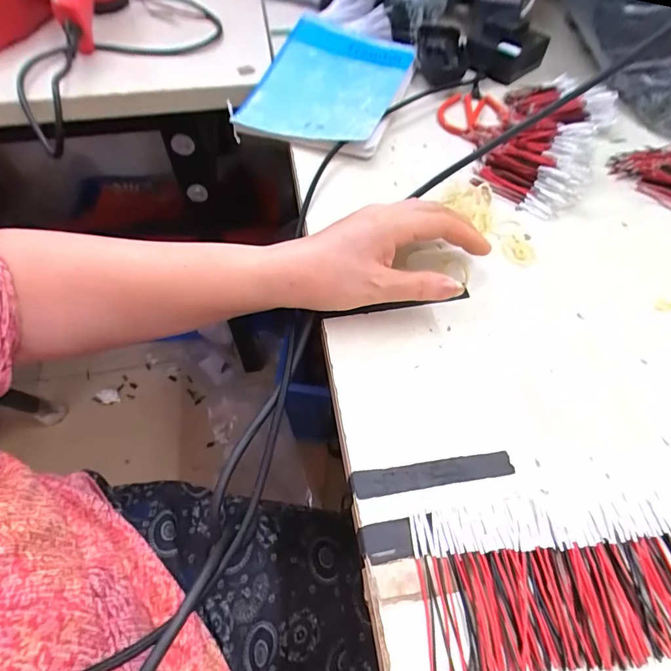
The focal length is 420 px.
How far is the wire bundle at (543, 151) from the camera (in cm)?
43.1
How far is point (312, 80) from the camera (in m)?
0.475
